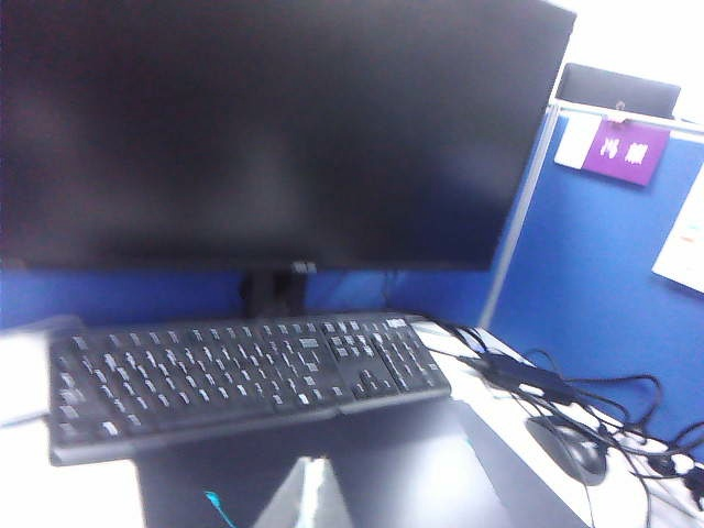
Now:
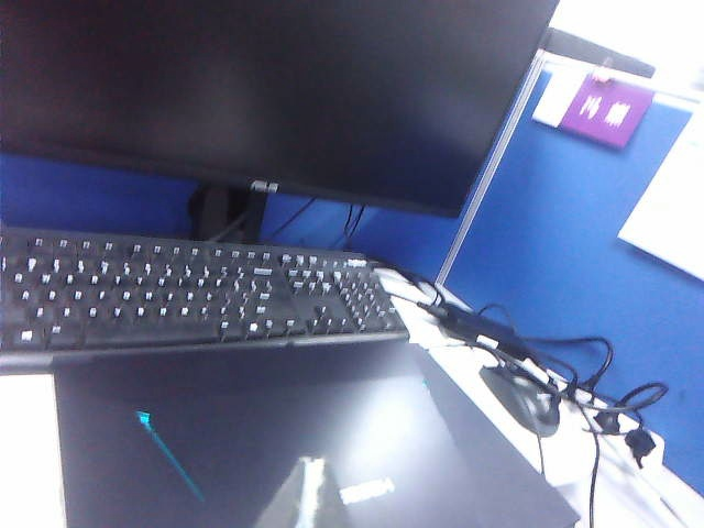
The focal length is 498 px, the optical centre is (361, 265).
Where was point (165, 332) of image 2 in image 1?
[226, 411]
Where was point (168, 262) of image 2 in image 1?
[224, 344]
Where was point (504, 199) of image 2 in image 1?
[536, 242]
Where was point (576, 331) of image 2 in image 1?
[624, 370]
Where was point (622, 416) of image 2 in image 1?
[677, 456]
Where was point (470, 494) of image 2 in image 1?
out of view
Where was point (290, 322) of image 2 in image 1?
[337, 390]
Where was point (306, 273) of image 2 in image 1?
[348, 339]
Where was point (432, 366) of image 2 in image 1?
[475, 423]
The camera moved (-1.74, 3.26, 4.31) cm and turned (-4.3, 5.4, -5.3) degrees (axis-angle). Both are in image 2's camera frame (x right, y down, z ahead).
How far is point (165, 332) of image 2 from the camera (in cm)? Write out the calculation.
Same point in image 1: (226, 411)
Lens distortion: small
With the camera's turn undone = (226, 411) rotated by (4.3, -5.4, 5.3) degrees = (166, 360)
Shift in y = 360 - 332 = 28 px
Pixels from centre = 360 - 265 = 95 px
Depth = (focal length * move down - pixels from centre * move ahead) / shift = (498 * 3.26 - 95 * 4.31) / 28 = (1623.48 - 409.45) / 28 = 1214.03 / 28 = 43.4 cm
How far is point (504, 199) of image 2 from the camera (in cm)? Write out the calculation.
Same point in image 1: (536, 242)
Lens distortion: small
With the camera's turn undone = (536, 242) rotated by (4.3, -5.4, 5.3) degrees = (489, 219)
Shift in y = 219 - 199 = 20 px
Pixels from centre = 219 - 265 = -46 px
Depth = (focal length * move down - pixels from centre * move ahead) / shift = (498 * 3.26 - (-46) * 4.31) / 20 = (1623.48 - (-198.26)) / 20 = 1821.74 / 20 = 91.1 cm
